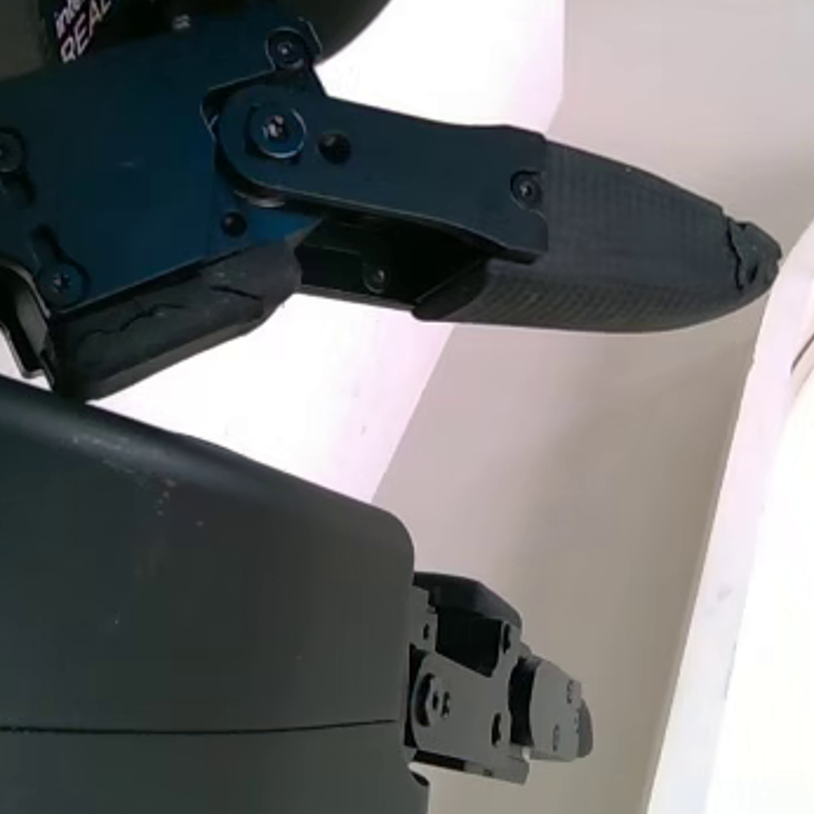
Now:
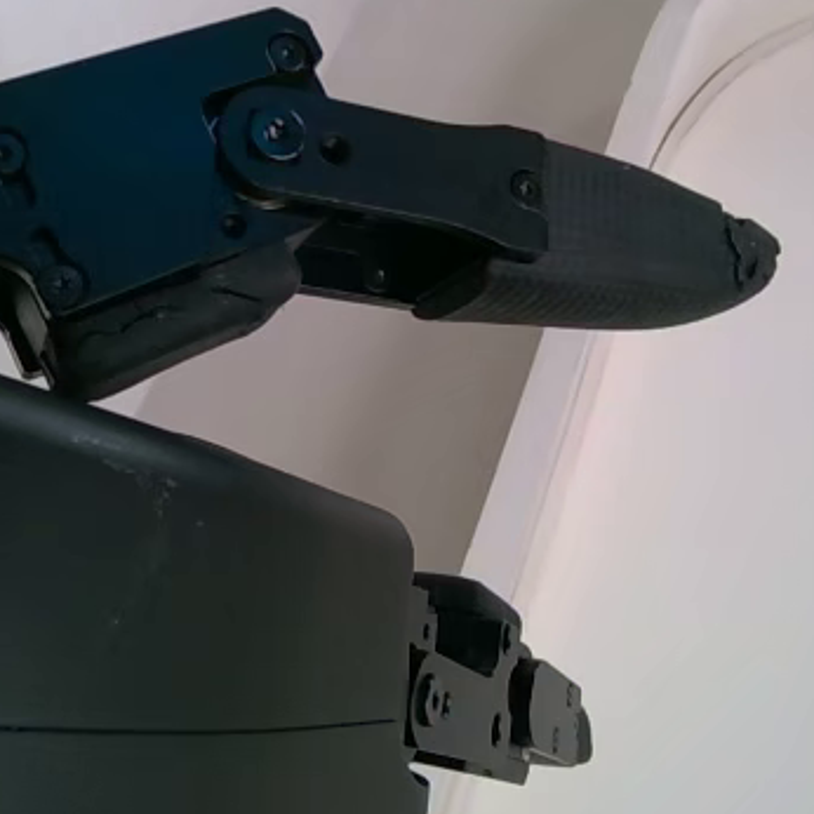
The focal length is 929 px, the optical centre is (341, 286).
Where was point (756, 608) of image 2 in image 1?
out of view
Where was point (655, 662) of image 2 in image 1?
out of view
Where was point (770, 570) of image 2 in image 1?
out of view
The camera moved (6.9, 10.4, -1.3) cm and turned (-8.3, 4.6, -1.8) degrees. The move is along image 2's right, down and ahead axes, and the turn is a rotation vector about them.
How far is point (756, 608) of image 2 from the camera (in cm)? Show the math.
Same point in image 1: out of view, so can't triangulate
Depth: about 66.3 cm
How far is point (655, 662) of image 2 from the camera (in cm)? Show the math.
Same point in image 1: out of view, so can't triangulate
Depth: about 66.2 cm
